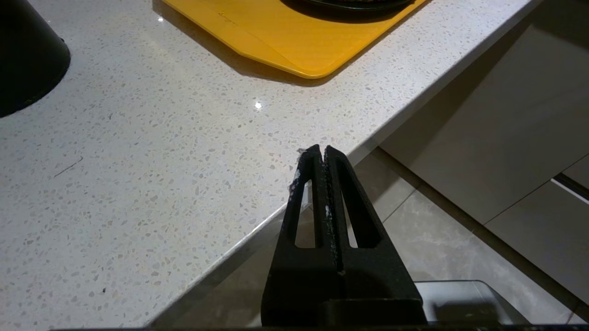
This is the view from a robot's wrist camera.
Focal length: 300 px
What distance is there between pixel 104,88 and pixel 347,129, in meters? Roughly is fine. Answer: About 0.24 m
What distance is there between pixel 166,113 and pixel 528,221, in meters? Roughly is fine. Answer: About 0.98 m
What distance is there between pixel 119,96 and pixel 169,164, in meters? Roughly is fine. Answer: About 0.10 m
